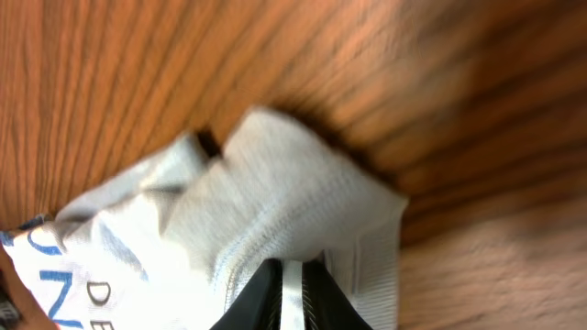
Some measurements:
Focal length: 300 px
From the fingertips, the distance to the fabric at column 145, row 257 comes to 7.5 centimeters.
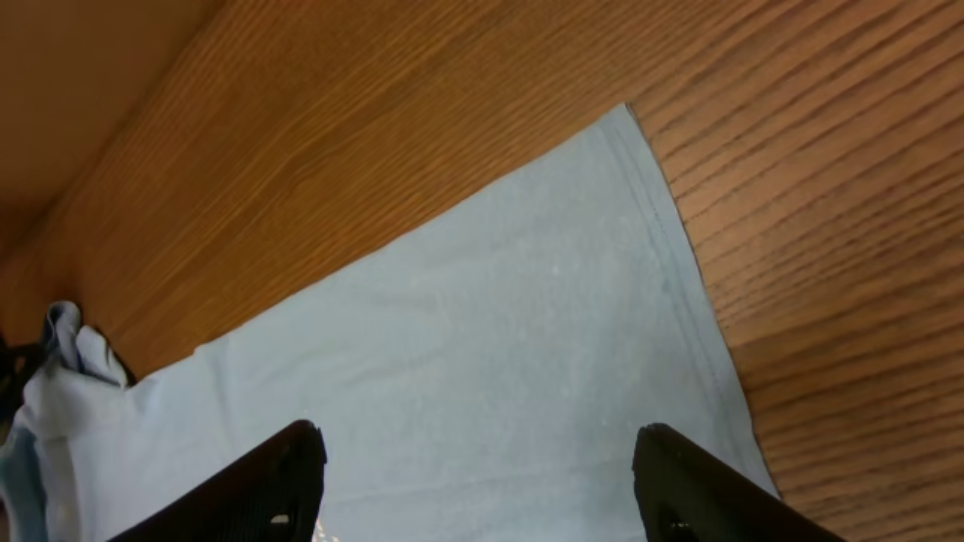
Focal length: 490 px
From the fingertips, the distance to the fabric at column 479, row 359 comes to 16.9 centimeters.
